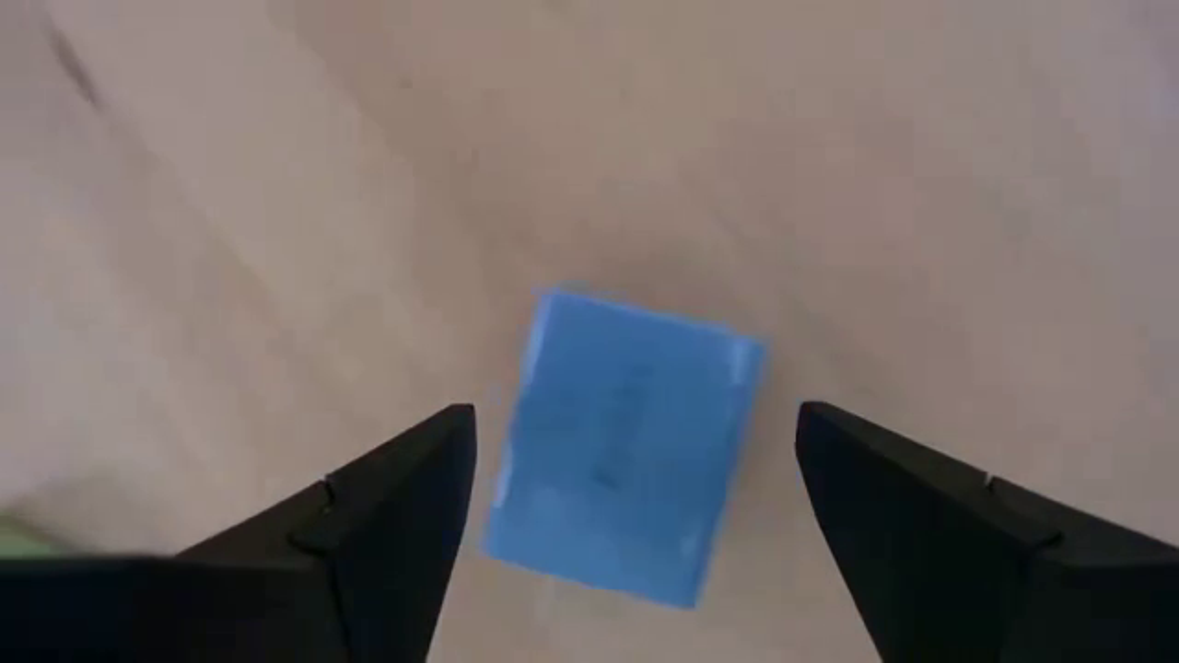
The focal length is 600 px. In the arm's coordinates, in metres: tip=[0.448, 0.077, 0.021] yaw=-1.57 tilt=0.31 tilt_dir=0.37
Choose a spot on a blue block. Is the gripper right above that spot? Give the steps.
Blue block: pixel (627, 442)
Where the gripper would land: (645, 428)
Error right in the image: about -0.004 m
Error up in the image: about -0.003 m
Image right, in the arm's axes = (cos(yaw), sin(yaw)) = (cos(-1.57), sin(-1.57)) = (0.001, -1.000)
Image up, in the arm's axes = (-sin(yaw), cos(yaw)) = (1.000, 0.001)
Move = error right * image right + error up * image up = -0.004 * (0.001, -1.000) + (-0.003) * (1.000, 0.001) = (-0.003, 0.004) m
Goal = tip + move = (0.448, 0.077) + (-0.003, 0.004) = (0.445, 0.081) m
Distance to move = sqrt((-0.003)^2 + 0.004^2) = 0.005 m
Lined up (within 0.02 m)? 0.005 < 0.02, so yes
